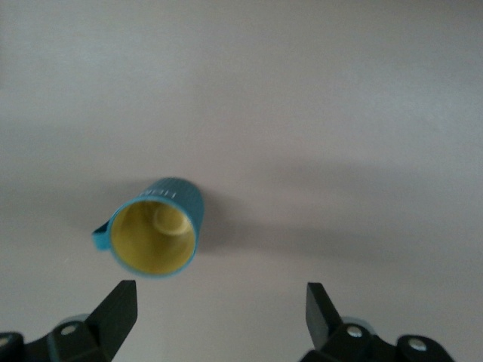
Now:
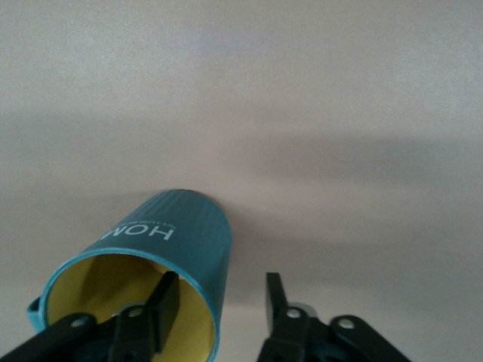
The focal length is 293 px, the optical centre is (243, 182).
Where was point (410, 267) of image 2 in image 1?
[309, 232]
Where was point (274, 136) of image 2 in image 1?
[232, 149]
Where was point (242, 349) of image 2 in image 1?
[206, 284]
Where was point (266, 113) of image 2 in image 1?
[228, 136]
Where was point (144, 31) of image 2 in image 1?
[161, 85]
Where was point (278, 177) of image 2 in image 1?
[233, 173]
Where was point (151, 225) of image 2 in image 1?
[164, 190]
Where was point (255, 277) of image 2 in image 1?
[217, 235]
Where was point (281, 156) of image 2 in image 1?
[236, 161]
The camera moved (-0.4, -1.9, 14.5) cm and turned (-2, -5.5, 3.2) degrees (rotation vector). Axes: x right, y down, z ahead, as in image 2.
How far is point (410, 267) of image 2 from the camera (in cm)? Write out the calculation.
Match in image 1: (309, 232)
Lens distortion: small
Corrected for the turn = (309, 232) rotated by (2, 5.5, -3.2) degrees = (341, 218)
Disparity in x = 341 - 410 = -69 px
Pixels from centre = 341 - 243 = 98 px
Depth = (focal length * move right - pixels from centre * move ahead) / disparity = (293 * (-0.4) - 98 * 14.5) / (-69) = (-117.2 - 1421) / (-69) = -1538.2 / (-69) = 22.3 cm
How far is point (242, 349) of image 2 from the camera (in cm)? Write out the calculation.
Match in image 1: (206, 284)
Lens distortion: small
Corrected for the turn = (206, 284) rotated by (2, 5.5, -3.2) degrees = (240, 273)
Disparity in y = 273 - 349 = -76 px
Pixels from centre = 273 - 182 = 91 px
Depth = (focal length * move down - pixels from centre * move ahead) / disparity = (293 * (-1.9) - 91 * 14.5) / (-76) = (-556.7 - 1319.5) / (-76) = -1876.2 / (-76) = 24.7 cm
